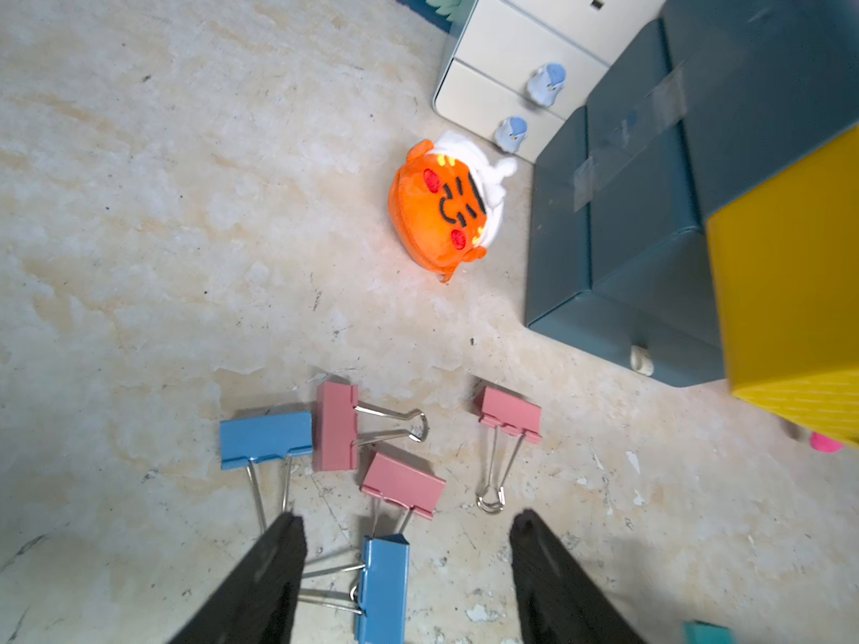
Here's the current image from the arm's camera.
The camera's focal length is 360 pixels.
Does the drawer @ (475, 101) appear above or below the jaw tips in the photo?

above

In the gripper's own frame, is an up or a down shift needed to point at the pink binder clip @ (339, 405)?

down

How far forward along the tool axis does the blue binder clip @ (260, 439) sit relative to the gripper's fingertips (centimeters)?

9.7

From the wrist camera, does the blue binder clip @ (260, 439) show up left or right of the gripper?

left

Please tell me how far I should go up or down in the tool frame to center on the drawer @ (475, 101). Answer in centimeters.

up: 11.2

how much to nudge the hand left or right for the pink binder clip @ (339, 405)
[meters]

left: 0.049

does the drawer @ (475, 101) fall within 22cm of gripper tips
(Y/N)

N

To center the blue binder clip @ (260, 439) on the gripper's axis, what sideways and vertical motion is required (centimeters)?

left: 9.0, then down: 6.3

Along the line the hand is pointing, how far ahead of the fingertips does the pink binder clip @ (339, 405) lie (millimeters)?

123

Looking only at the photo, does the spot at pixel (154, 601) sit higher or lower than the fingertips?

lower

